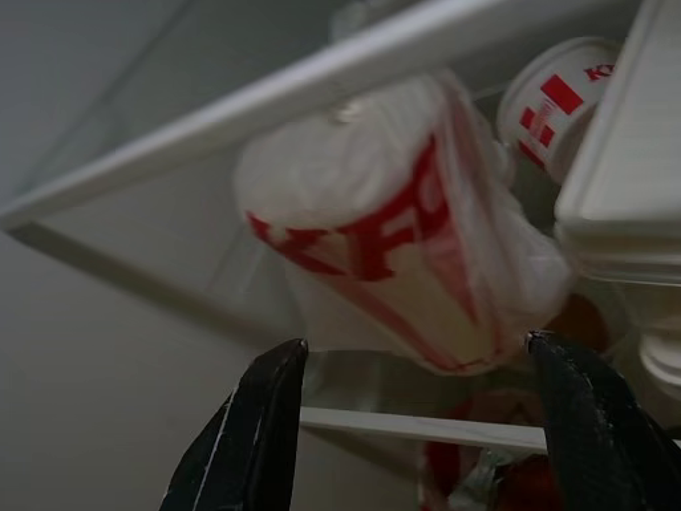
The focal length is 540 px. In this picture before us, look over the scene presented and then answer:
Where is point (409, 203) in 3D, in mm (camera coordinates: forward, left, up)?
(203, -26, 20)

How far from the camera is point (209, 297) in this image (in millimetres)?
320

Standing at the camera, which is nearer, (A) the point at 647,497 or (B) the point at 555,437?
(A) the point at 647,497

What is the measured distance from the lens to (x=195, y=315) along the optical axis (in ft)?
1.025

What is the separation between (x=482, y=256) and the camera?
230 mm

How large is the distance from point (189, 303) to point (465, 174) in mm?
178

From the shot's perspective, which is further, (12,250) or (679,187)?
(12,250)

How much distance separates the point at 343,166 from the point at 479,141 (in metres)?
0.059

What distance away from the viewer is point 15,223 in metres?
0.246

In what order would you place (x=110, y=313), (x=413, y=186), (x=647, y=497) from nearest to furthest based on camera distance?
(x=647, y=497) → (x=413, y=186) → (x=110, y=313)

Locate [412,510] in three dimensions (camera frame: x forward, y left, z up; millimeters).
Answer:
(433, -59, -209)

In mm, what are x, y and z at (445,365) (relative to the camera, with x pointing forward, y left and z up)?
(296, -58, -62)

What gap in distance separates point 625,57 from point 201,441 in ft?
0.597

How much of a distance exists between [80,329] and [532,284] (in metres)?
0.217

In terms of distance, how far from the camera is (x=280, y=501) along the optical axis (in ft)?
0.269

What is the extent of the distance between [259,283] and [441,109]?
189 mm

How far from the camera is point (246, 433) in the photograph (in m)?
0.079

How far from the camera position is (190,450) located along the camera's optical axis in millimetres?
78

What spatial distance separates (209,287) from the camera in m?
0.320

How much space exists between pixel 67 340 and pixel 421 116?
0.645 feet

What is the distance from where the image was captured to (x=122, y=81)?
28.9 cm

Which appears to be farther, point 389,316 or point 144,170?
point 389,316

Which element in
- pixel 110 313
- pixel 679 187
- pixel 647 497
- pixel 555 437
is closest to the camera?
pixel 647 497
